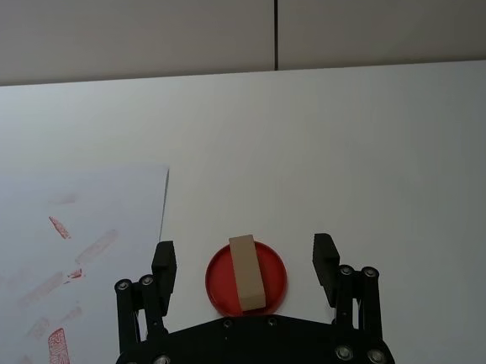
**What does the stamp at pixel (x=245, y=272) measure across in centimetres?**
Roughly 1.9 centimetres.

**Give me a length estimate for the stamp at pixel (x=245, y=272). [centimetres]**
Roughly 5.2 centimetres.

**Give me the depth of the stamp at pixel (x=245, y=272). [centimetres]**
Roughly 23.6 centimetres.

